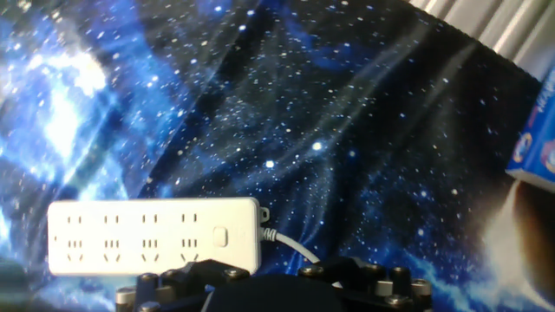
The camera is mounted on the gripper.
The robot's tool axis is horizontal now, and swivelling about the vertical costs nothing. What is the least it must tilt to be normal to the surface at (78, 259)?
about 84 degrees
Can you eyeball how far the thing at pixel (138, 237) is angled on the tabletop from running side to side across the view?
about 2 degrees
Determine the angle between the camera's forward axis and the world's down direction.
about 8 degrees
